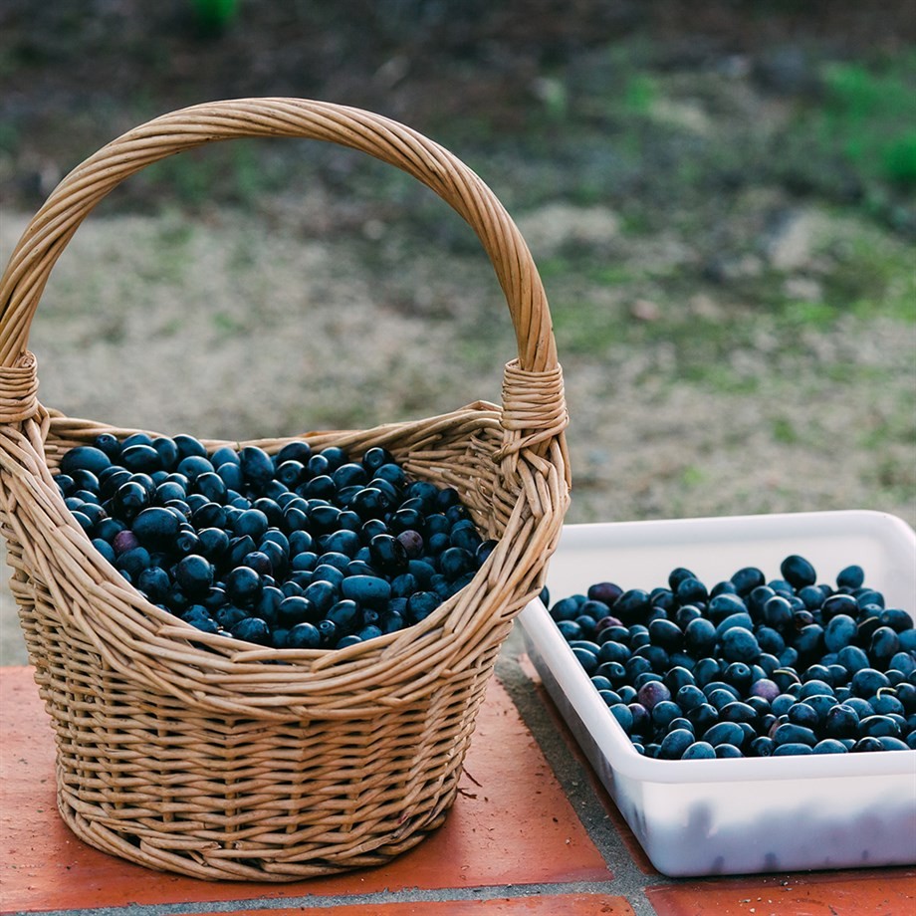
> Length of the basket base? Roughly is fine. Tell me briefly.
200 millimetres, roughly.
